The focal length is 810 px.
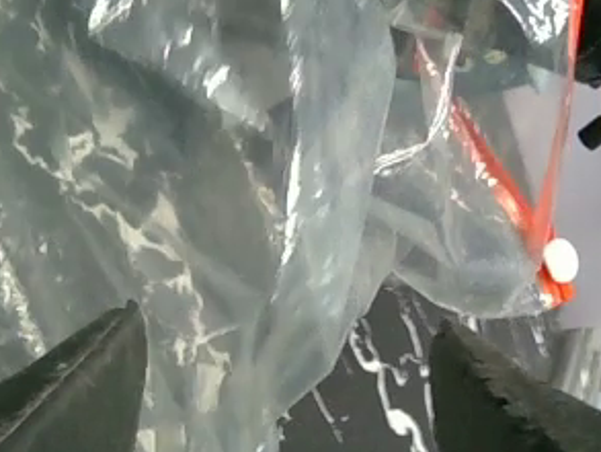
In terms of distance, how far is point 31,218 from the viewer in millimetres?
202

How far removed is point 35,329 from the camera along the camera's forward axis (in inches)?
7.76

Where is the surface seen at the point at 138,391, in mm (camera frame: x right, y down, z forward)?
(-29, 30, 146)

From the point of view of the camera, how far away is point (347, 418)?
32.8 centimetres

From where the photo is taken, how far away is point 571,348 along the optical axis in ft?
2.362

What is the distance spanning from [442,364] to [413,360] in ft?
0.891

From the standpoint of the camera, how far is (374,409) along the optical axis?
35.0 cm

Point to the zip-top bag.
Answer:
[265,85]

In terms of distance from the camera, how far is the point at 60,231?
0.209 meters

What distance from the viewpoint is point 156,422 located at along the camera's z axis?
0.225 meters

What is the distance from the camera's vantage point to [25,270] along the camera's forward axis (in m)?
0.198

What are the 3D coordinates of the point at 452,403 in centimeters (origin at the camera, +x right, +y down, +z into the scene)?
(2.3, 2.7, 12.3)

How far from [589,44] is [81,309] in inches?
7.98
